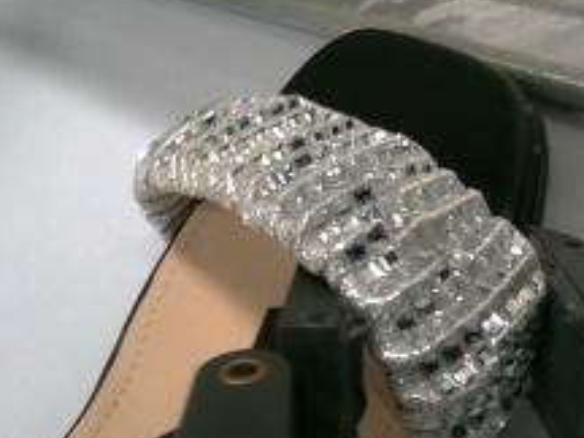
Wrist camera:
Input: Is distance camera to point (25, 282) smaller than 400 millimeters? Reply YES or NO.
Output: YES
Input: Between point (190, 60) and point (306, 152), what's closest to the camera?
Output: Of point (190, 60) and point (306, 152), the one in front from the camera's view is point (306, 152).
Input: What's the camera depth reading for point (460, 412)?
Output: Seen from the camera, point (460, 412) lies at a depth of 75 millimeters.
